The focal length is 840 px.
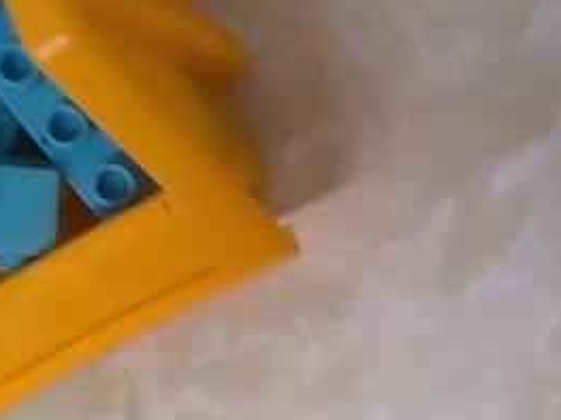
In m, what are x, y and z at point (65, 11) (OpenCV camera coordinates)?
(-0.035, -0.032, 0.147)

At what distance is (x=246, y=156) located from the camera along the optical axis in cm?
20.7

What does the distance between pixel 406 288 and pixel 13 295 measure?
0.281ft

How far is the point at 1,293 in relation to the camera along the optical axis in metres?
0.191

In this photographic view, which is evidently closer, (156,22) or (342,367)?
(156,22)

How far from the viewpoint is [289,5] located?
213 millimetres

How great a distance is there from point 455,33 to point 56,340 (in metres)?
0.114

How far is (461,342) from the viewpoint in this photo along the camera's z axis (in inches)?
7.48

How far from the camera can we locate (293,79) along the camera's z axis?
21.2 centimetres

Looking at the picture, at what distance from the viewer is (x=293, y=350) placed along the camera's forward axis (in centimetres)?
21.0

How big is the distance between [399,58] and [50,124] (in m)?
0.080

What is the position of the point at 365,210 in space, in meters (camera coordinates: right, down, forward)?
(0.021, 0.000, 0.202)

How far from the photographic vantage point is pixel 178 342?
22.5cm

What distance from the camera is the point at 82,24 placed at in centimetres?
14.8

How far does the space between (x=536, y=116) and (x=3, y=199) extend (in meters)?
0.118

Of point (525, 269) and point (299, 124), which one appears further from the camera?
point (299, 124)

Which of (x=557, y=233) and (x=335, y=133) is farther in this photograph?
(x=335, y=133)

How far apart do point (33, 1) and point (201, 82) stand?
0.181 feet

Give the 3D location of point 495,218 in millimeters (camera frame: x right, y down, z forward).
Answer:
(49, 2, 187)

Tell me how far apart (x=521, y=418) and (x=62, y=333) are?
0.341 ft

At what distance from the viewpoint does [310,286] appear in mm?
208
